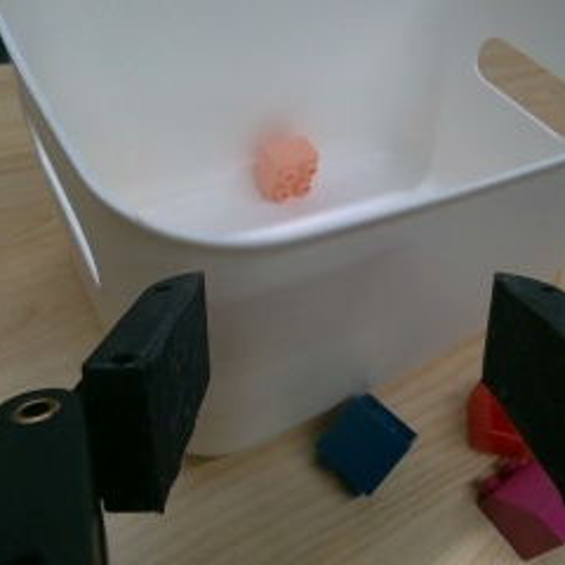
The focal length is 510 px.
Set the gripper width for the pale pink plastic building brick located at 286,168: how wide is it (cm)? Leave out the unit.
4
From this vantage point, how far off is the blue block located at 363,446 (cm)? Leave out the unit.
22
Estimate the camera's range to the pale pink plastic building brick located at 286,168. (Unit: cm) Leave out the unit.
31
